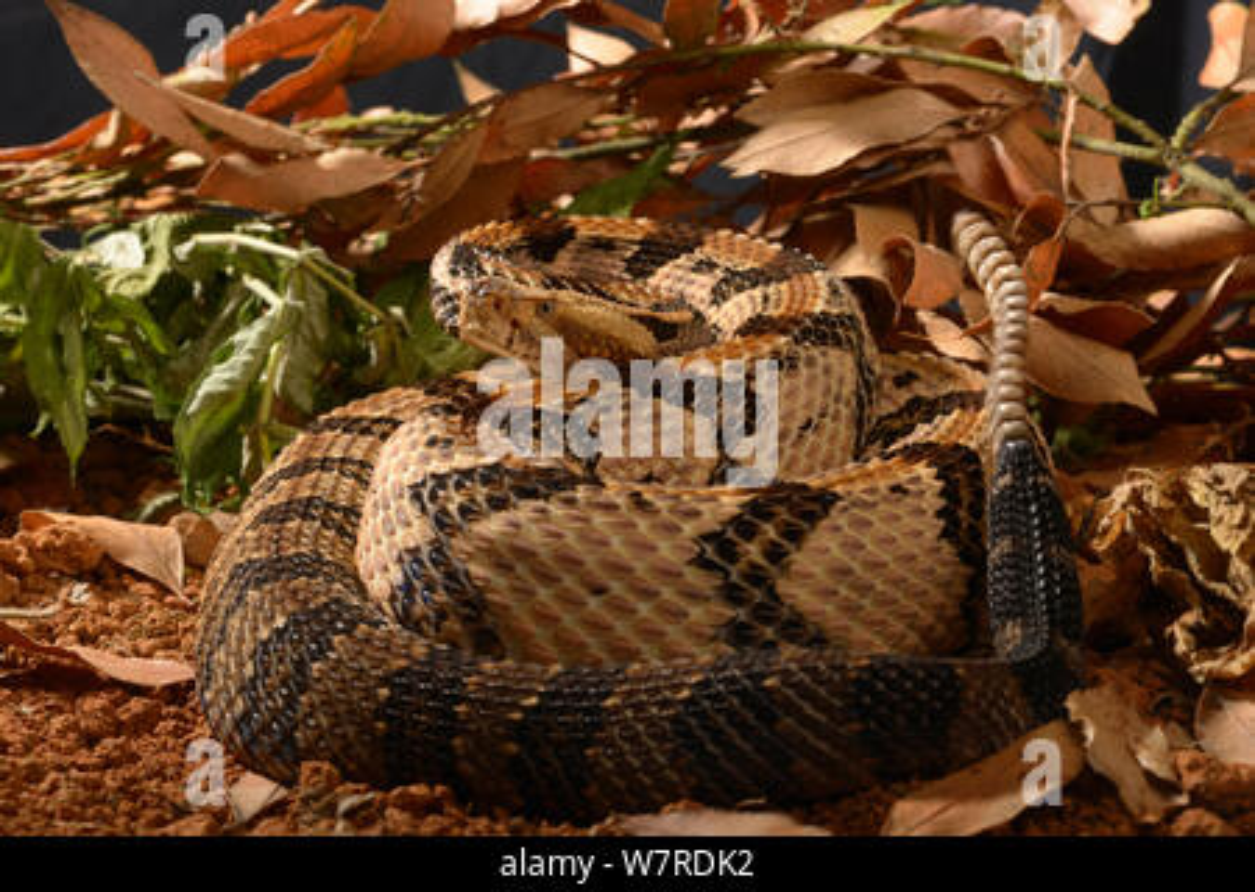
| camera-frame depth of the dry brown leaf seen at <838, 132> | 29.5 inches |
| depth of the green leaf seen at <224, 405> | 28.1 inches |
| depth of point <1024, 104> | 29.9 inches |
